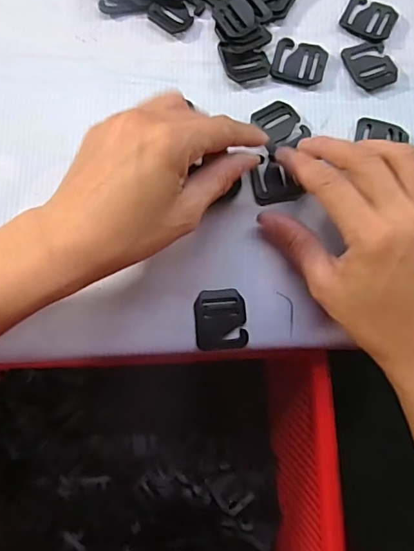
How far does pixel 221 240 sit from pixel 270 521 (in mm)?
250

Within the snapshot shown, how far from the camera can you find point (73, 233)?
0.725 feet

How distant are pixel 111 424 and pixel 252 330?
172mm

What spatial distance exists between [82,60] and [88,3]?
0.142ft

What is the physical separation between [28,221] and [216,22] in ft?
0.620

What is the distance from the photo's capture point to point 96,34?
0.306 m

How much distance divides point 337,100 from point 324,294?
136mm

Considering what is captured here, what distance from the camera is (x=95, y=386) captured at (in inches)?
15.86

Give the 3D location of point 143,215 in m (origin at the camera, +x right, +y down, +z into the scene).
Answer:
(-0.031, -0.029, 0.226)

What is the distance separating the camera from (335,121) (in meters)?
0.312

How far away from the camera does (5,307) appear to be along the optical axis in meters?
0.224

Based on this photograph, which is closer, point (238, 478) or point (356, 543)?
point (238, 478)

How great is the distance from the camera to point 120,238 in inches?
8.84

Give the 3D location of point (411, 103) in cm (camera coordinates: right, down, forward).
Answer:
(13.8, -11.7, 31.7)

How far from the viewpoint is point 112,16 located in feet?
1.006

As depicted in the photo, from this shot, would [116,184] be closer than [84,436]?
Yes

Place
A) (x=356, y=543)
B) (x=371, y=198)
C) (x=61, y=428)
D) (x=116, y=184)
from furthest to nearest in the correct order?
(x=356, y=543), (x=61, y=428), (x=371, y=198), (x=116, y=184)

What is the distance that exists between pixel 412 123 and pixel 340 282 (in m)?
0.134

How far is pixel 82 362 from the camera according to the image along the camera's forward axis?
294 millimetres

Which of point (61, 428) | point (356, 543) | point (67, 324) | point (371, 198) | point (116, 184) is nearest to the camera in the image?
point (116, 184)

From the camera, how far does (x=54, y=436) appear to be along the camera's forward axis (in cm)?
40.5

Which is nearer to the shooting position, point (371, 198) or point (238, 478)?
point (371, 198)

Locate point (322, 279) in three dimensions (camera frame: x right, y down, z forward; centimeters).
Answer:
(6.3, 0.1, 27.1)
